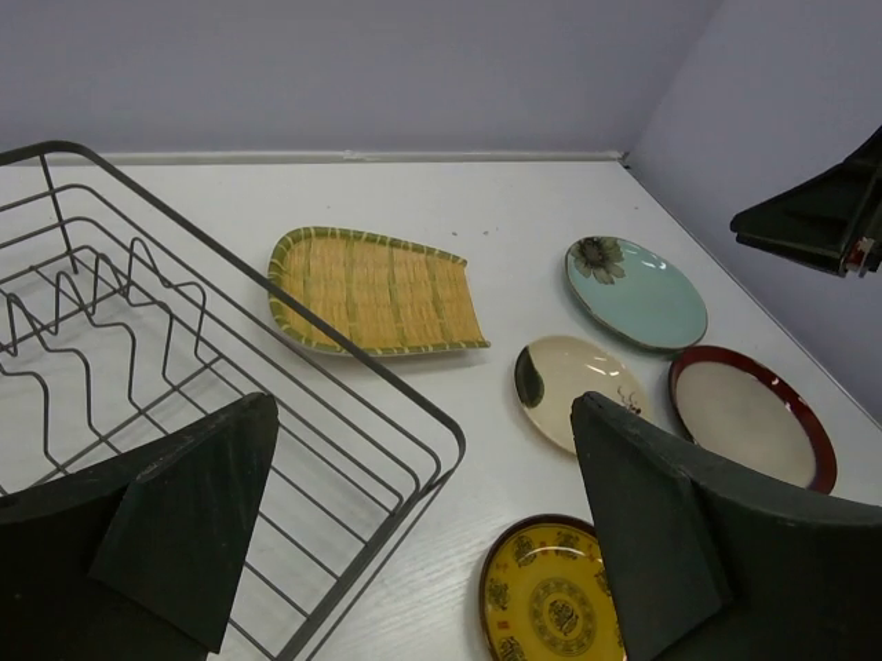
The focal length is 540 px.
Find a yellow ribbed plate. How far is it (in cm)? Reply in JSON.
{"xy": [396, 295], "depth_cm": 56.0}
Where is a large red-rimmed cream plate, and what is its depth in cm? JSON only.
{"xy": [739, 412], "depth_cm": 60.6}
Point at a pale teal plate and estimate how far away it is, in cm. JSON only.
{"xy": [631, 289], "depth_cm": 70.4}
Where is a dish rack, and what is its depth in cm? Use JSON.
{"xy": [115, 372], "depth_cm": 42.1}
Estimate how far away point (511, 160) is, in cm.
86.2
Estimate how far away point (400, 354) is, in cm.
49.2
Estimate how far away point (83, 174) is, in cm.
55.4
